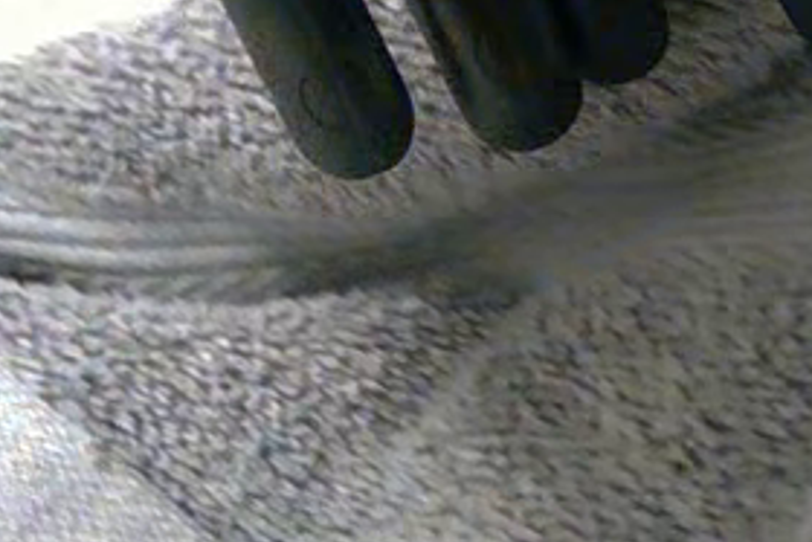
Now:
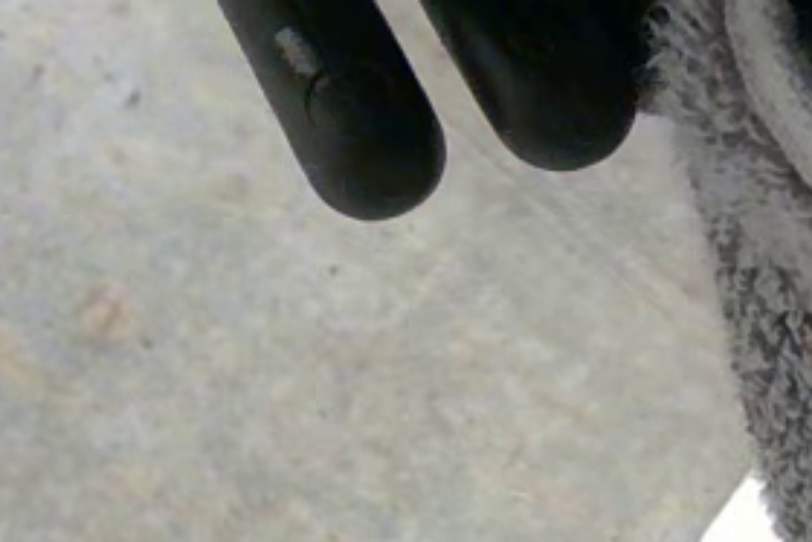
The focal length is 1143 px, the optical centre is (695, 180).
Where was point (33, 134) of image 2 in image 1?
out of view
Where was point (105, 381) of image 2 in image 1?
out of view
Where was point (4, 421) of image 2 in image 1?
out of view
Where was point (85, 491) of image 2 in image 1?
out of view
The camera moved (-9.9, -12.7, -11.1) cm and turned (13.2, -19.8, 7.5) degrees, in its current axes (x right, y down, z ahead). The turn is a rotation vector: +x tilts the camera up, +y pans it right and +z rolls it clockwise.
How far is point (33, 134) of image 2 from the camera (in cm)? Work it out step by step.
Same point in image 1: out of view, so can't triangulate
Depth ~ 72.7 cm
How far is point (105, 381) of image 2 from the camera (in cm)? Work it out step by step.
Same point in image 1: out of view, so can't triangulate
Depth ~ 71.9 cm
